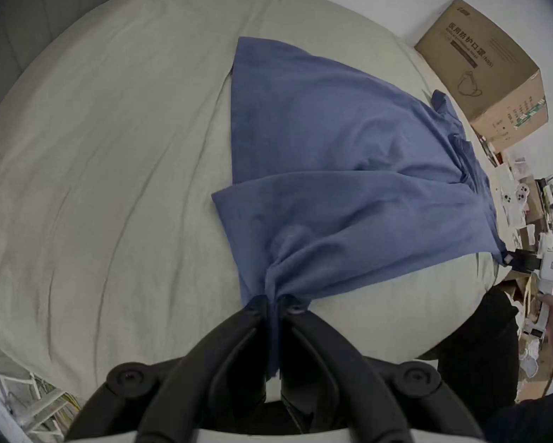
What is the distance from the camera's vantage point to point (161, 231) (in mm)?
127

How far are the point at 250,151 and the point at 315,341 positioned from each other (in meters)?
0.146

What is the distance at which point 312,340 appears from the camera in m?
0.068

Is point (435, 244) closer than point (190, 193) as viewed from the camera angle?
No

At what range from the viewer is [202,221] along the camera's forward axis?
0.138 m

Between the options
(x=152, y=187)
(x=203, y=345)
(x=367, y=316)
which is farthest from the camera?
(x=367, y=316)

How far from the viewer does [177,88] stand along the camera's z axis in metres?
0.160

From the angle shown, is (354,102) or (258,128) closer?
(258,128)

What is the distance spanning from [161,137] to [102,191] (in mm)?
67

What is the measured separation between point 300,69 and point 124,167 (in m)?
0.231

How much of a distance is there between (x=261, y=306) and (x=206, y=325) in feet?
0.190

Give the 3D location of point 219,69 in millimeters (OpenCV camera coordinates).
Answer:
(-65, -175, 181)

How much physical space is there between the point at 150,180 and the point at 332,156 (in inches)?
6.29

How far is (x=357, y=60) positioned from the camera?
284 millimetres

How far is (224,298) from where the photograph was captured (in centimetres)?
12.9

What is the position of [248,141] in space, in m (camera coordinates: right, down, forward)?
(-0.024, -0.070, 0.164)

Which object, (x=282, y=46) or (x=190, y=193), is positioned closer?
(x=190, y=193)

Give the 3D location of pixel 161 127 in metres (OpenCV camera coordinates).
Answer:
(-0.101, -0.082, 0.146)

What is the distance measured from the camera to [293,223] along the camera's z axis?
0.148 meters

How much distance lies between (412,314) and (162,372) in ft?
0.732

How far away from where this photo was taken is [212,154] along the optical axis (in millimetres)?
153

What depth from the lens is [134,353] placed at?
0.323 feet

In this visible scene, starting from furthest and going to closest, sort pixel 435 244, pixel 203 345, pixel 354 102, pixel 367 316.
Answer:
1. pixel 354 102
2. pixel 435 244
3. pixel 367 316
4. pixel 203 345
